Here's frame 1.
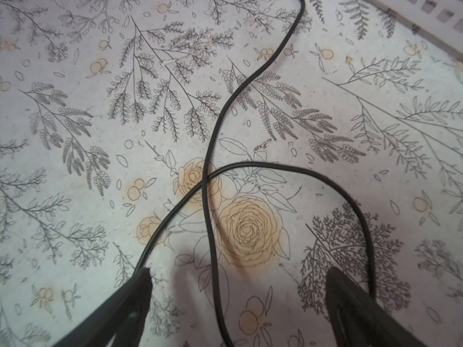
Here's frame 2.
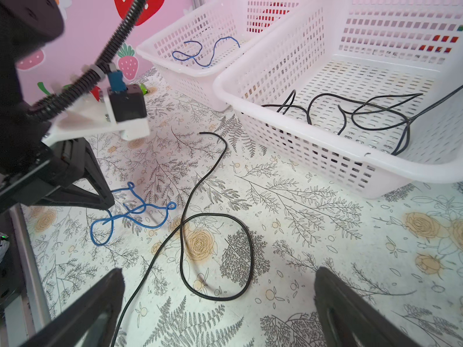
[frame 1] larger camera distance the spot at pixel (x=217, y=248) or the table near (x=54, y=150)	The table near (x=54, y=150)
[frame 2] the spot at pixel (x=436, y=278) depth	19.7 centimetres
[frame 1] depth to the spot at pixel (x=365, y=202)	11.1 centimetres
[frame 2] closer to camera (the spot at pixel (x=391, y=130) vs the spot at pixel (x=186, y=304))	The spot at pixel (x=186, y=304)
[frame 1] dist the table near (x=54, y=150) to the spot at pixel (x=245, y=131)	13.3 centimetres
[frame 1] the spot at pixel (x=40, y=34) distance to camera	16.5 centimetres
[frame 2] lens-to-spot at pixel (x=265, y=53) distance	30.9 centimetres
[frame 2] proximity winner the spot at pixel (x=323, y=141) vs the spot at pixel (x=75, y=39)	The spot at pixel (x=323, y=141)
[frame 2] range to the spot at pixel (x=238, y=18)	54.2 centimetres
